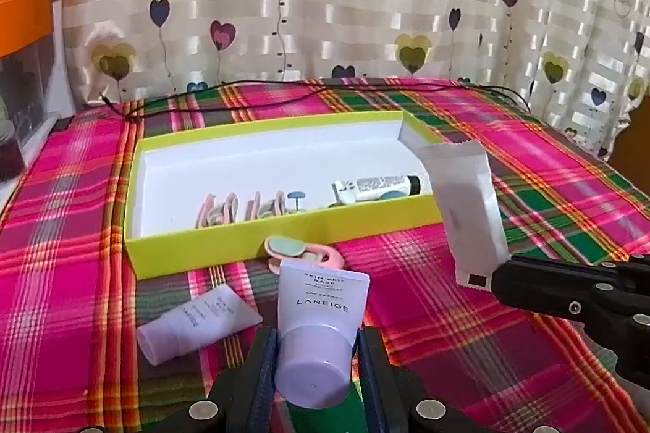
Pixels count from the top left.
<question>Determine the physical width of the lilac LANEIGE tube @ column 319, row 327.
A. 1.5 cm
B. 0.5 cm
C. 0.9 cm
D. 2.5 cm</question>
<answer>D.</answer>
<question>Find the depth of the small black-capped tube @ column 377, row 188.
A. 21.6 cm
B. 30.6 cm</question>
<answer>B.</answer>
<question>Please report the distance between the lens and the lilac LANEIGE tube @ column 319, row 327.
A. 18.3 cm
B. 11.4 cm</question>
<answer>B.</answer>
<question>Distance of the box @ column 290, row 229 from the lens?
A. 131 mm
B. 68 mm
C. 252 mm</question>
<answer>C.</answer>
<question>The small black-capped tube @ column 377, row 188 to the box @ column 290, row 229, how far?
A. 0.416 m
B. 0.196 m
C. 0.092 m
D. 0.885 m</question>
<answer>C.</answer>
